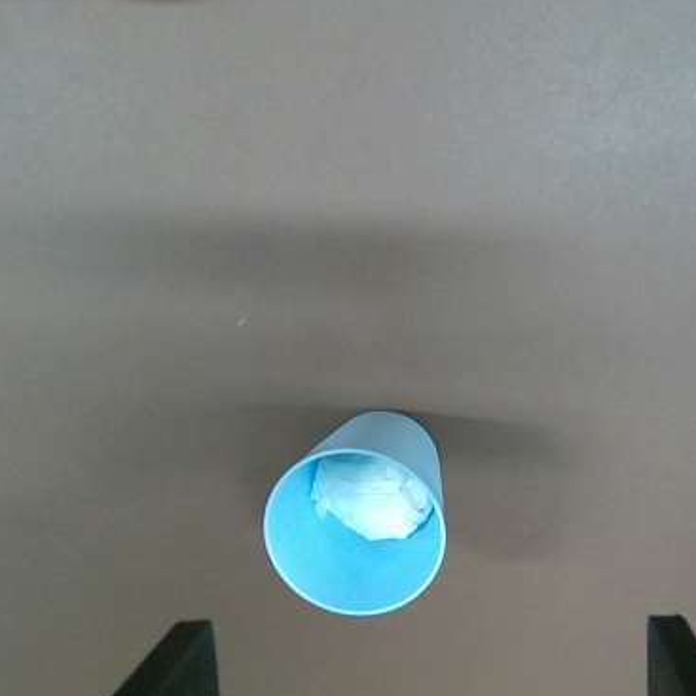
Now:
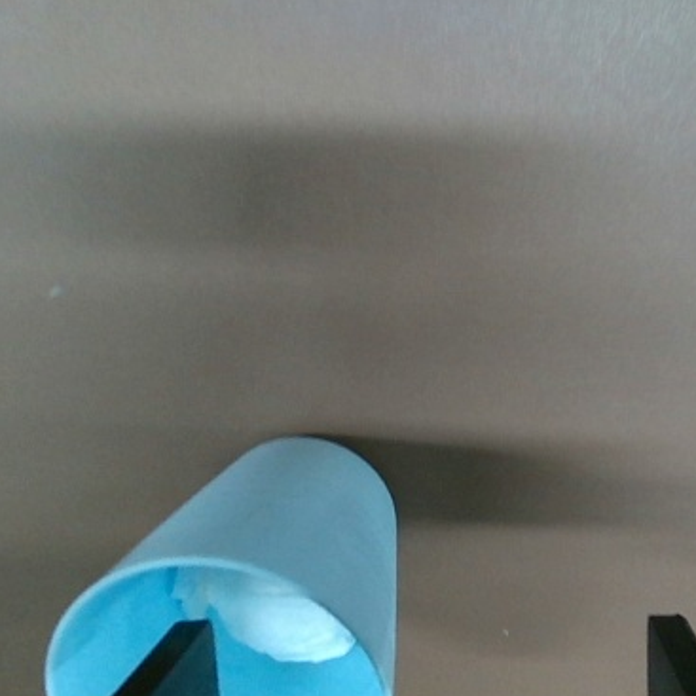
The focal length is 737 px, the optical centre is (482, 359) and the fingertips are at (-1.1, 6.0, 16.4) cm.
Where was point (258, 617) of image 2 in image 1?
[361, 512]
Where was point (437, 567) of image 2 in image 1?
[462, 498]
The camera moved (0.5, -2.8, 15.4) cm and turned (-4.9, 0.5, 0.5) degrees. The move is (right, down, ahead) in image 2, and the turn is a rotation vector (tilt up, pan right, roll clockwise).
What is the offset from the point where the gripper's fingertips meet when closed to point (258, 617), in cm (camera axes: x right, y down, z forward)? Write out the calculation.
In image 1: (361, 512)
Lens distortion: small
Without the rotation = (361, 512) rotated by (4.9, -0.5, -0.5) degrees = (357, 448)
Disparity in y = 448 - 617 = -169 px
Pixels from centre = 448 - 359 = 89 px
Depth = (focal length * move down - pixels from centre * move ahead) / disparity = (737 * (-2.8) - 89 * 15.4) / (-169) = (-2063.6 - 1370.6) / (-169) = -3434.2 / (-169) = 20.3 cm
Right of the camera = (x - centre x) * depth / focal length = (258 - 482) * 20.3 / 737 = -6.2 cm
Down from the camera = (y - centre y) * depth / focal length = (617 - 359) * 20.3 / 737 = 7.1 cm
From the fingertips = (right, down, depth) - fingertips = (-6.2, 7.1, 20.3) - (-1.1, 6.0, 16.4) = (-5.1, 1.1, 3.9) cm
Would the fingertips close on that exact spot? no
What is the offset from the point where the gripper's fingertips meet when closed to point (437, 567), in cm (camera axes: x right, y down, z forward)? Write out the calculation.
In image 1: (462, 498)
Lens distortion: small
Without the rotation = (462, 498) rotated by (4.9, -0.5, -0.5) degrees = (457, 434)
Disparity in y = 434 - 567 = -133 px
Pixels from centre = 434 - 359 = 75 px
Depth = (focal length * move down - pixels from centre * move ahead) / disparity = (737 * (-2.8) - 75 * 15.4) / (-133) = (-2063.6 - 1155) / (-133) = -3218.6 / (-133) = 24.2 cm
Right of the camera = (x - centre x) * depth / focal length = (437 - 482) * 24.2 / 737 = -1.5 cm
Down from the camera = (y - centre y) * depth / focal length = (567 - 359) * 24.2 / 737 = 6.8 cm
From the fingertips = (right, down, depth) - fingertips = (-1.5, 6.8, 24.2) - (-1.1, 6.0, 16.4) = (-0.4, 0.8, 7.8) cm
Would the fingertips close on that exact spot? no
